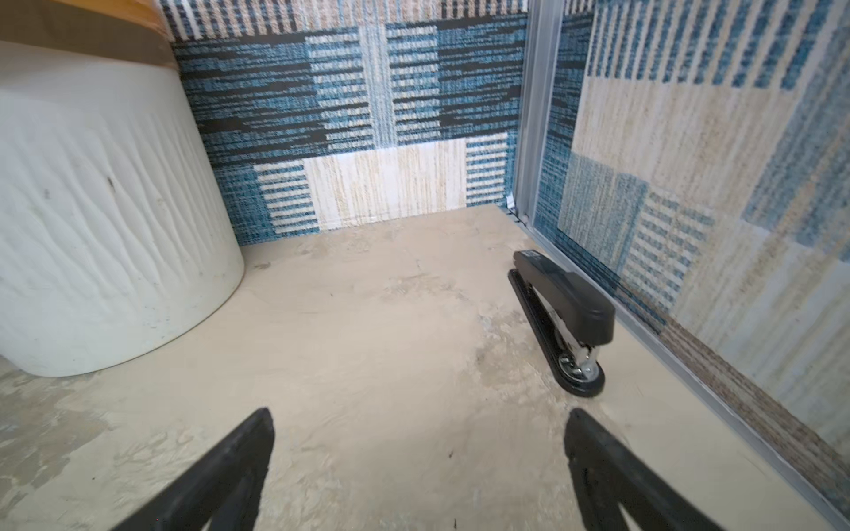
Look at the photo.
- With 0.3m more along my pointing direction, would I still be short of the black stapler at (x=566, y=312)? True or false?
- false
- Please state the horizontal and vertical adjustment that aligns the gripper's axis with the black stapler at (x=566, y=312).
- right: 0.114m / down: 0.048m
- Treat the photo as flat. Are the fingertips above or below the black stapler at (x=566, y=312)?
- below
